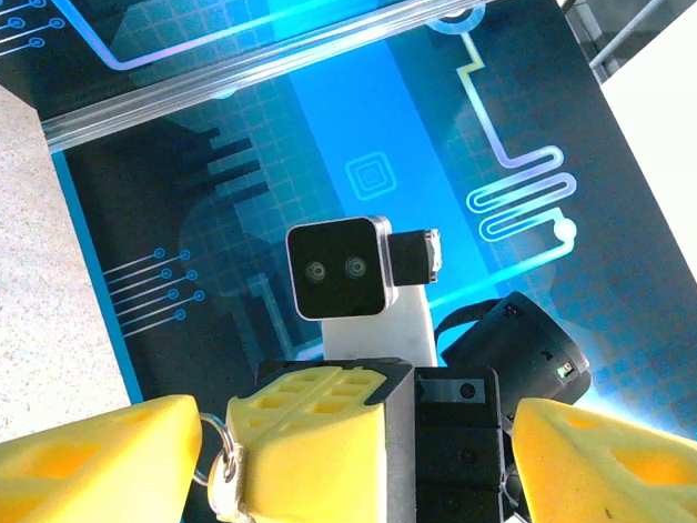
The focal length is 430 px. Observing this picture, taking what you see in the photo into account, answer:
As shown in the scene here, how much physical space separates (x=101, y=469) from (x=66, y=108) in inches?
32.41

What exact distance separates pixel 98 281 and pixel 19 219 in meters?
0.188

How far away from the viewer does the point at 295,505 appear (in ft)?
0.321

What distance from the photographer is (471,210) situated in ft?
2.471

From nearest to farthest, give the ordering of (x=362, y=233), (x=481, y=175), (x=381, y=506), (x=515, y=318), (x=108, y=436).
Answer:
1. (x=108, y=436)
2. (x=381, y=506)
3. (x=362, y=233)
4. (x=515, y=318)
5. (x=481, y=175)

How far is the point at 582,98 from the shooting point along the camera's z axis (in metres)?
0.789

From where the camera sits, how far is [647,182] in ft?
2.532

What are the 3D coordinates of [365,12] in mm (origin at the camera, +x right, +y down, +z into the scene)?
(31, -447, 770)

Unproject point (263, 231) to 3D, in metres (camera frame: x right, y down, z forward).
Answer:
(-0.144, -0.051, 0.737)

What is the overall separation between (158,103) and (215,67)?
117 mm

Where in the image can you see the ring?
(219, 448)

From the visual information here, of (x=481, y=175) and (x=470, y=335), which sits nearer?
(x=470, y=335)

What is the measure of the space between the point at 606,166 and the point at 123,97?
0.854m

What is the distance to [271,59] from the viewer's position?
75.7 centimetres

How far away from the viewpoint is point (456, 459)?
155 mm

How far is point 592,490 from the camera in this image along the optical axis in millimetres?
64

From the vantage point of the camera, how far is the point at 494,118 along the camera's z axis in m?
0.779

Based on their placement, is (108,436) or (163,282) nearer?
(108,436)
